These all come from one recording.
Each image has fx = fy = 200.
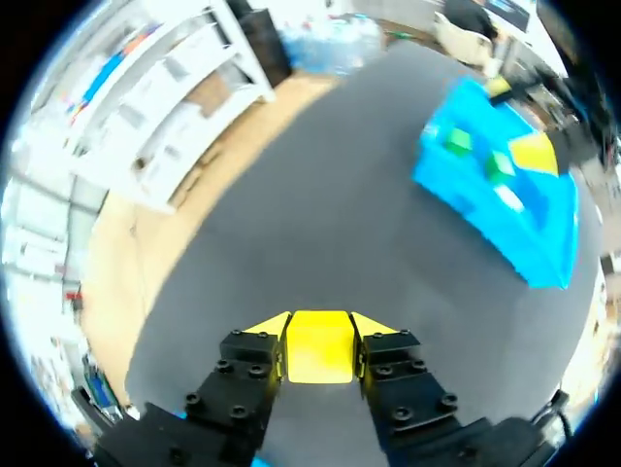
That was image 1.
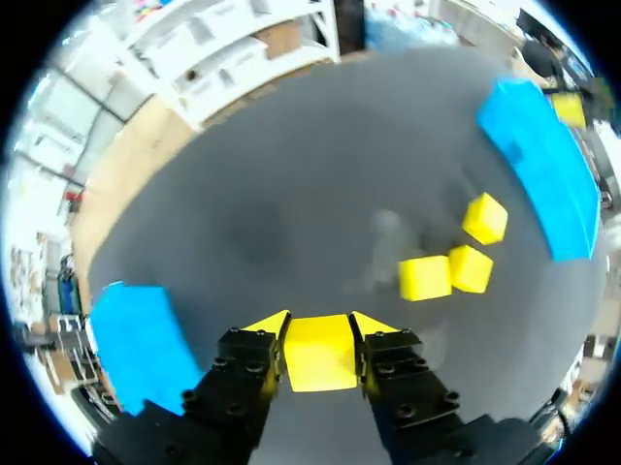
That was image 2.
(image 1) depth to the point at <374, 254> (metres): 0.20
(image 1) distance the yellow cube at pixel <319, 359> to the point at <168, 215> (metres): 1.54
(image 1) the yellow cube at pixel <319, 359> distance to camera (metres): 0.10
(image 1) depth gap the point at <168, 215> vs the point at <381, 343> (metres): 1.08
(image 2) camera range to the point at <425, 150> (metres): 0.18
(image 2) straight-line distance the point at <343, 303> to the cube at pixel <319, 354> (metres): 0.08
